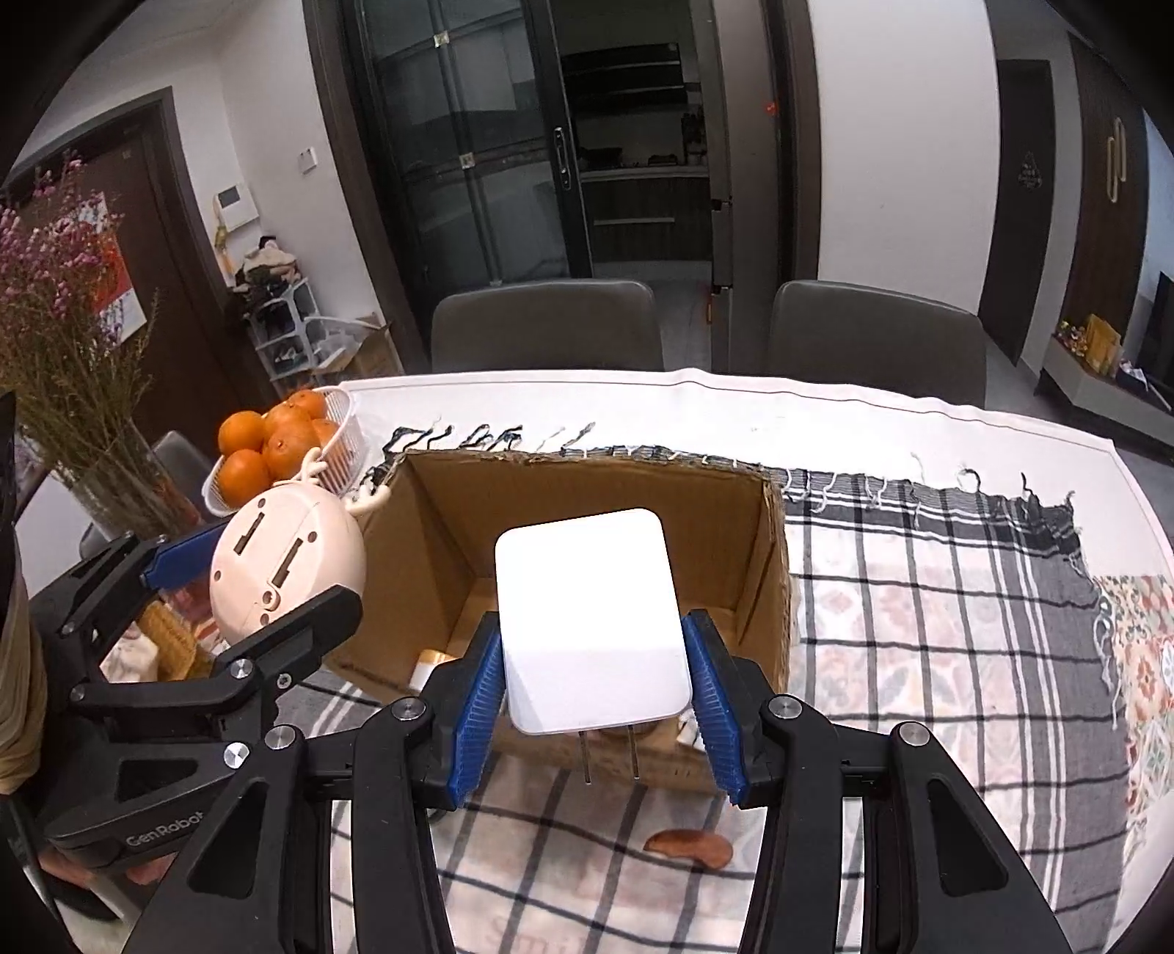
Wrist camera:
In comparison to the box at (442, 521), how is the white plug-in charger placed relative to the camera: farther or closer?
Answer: closer
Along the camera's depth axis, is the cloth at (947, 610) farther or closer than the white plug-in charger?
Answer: farther
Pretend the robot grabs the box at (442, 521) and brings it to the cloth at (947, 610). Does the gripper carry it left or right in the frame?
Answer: right
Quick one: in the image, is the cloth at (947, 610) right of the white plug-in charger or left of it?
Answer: right
